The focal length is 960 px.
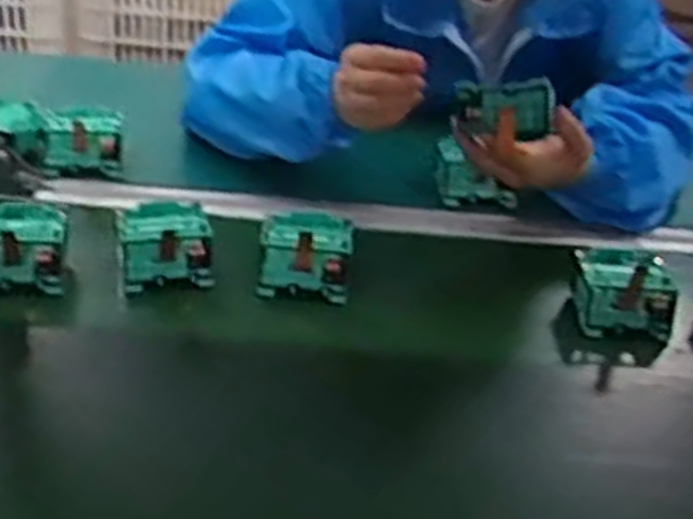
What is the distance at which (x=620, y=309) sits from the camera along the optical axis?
29.93 inches

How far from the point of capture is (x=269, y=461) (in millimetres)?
705

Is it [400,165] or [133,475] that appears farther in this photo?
[400,165]

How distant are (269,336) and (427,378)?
0.405 feet

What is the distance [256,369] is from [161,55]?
3.510ft

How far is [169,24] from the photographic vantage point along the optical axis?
162.8 cm

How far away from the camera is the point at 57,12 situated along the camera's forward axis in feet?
5.342

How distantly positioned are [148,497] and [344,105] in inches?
13.93

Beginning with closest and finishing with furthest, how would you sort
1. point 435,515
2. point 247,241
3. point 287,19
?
point 435,515
point 247,241
point 287,19

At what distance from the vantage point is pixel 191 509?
709 mm

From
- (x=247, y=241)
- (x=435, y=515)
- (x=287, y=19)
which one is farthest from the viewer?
(x=287, y=19)

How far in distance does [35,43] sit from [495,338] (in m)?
1.196

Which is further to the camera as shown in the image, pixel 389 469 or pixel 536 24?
pixel 536 24

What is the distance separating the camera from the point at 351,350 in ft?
2.408

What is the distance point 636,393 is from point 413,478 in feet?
0.578

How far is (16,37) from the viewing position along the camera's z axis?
65.07 inches

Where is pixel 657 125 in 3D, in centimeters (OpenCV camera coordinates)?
(28.6, -12.3, 90.0)

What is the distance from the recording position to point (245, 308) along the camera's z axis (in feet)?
2.493

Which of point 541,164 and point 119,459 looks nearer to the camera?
point 119,459

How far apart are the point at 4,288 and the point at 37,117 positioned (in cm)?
22.4

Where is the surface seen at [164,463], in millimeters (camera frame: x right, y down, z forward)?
(-135, 152, 708)

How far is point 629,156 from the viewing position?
33.94 inches

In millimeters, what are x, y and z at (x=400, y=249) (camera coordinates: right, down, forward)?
(47, -9, 846)
